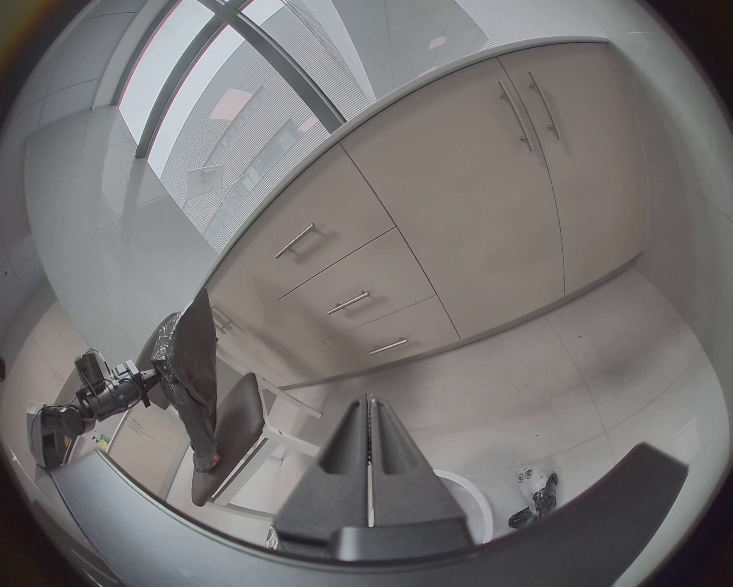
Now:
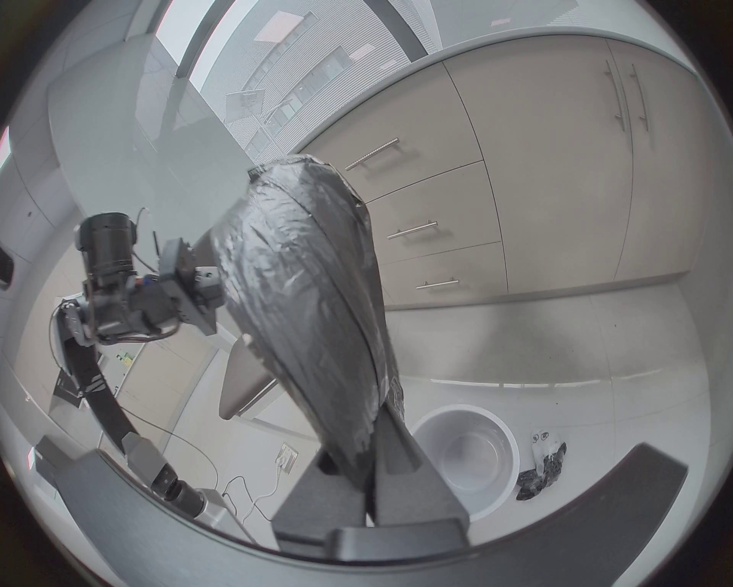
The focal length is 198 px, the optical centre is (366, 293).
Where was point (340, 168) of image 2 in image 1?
[269, 258]
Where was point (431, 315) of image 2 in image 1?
[394, 374]
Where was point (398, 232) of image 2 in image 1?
[337, 306]
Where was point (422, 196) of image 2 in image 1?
[349, 270]
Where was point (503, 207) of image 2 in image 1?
[427, 265]
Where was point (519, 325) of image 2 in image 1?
[480, 366]
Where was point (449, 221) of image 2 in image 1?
[381, 288]
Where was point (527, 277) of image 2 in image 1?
[473, 320]
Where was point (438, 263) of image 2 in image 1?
[383, 327]
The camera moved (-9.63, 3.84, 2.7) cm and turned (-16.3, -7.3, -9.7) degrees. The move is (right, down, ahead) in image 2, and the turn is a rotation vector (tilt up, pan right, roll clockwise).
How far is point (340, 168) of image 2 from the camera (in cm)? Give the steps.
In image 1: (269, 258)
Lens distortion: too large to triangulate
Depth ≈ 46.1 cm
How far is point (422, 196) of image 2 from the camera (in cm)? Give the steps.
In image 1: (349, 270)
Lens distortion: too large to triangulate
Depth ≈ 45.3 cm
